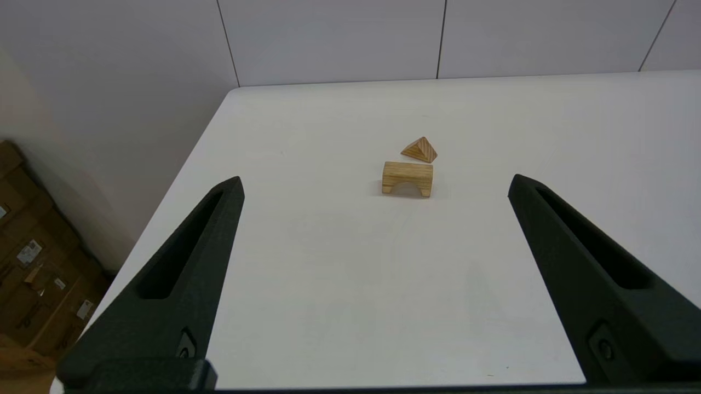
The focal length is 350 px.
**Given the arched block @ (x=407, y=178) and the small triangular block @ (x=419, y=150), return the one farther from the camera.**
The small triangular block is further away.

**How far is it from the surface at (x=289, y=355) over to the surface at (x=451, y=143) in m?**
approx 0.377 m

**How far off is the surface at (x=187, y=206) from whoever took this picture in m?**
The surface at (x=187, y=206) sits about 0.440 m away.

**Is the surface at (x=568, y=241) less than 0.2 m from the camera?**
Yes.

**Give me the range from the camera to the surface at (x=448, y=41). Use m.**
It's roughly 0.661 m from the lens.

